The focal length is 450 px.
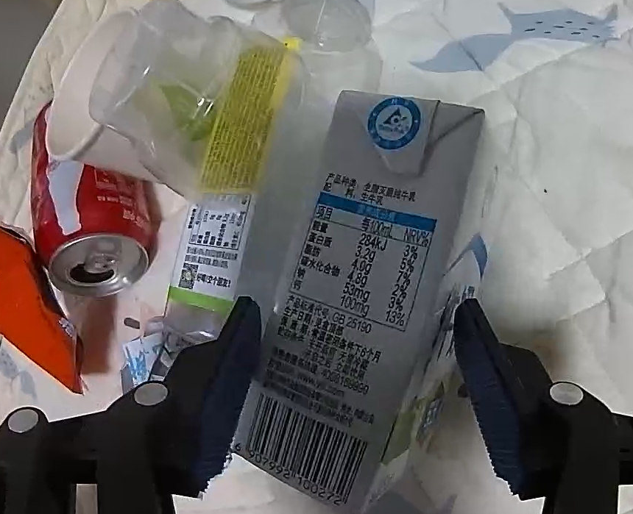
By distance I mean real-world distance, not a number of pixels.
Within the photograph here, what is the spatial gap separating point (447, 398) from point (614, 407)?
60 millimetres

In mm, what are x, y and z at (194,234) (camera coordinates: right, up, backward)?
(-42, 7, -151)

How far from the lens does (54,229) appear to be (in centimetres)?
18.9

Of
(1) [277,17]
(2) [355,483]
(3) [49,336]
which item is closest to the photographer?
(2) [355,483]

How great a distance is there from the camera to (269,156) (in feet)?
0.46

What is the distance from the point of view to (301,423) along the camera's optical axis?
0.354 feet

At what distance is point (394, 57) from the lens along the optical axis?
18.8 centimetres

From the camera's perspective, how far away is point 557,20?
15.3 cm

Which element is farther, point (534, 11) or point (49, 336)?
point (49, 336)

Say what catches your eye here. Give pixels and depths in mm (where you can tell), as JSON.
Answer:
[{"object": "clear plastic jar", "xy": [194, 106]}, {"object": "red soda can", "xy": [91, 224], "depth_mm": 191}, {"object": "grey milk carton", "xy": [363, 268], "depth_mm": 107}]

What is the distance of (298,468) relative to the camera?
106 mm

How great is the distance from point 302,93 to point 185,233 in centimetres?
6.3

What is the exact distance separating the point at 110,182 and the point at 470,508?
212mm

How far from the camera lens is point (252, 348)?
111 millimetres

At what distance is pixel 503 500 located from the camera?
0.439 feet

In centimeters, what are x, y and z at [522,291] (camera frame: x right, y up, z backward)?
(7.1, -1.4, -14.6)

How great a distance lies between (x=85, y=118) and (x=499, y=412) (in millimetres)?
188

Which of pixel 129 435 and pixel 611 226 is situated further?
pixel 611 226
